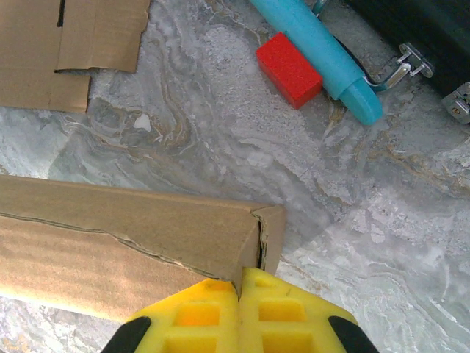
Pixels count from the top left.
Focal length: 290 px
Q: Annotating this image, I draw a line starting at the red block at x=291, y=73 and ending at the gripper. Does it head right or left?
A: Left.
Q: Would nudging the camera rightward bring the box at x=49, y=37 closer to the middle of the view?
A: No.
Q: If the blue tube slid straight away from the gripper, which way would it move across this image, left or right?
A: Right.
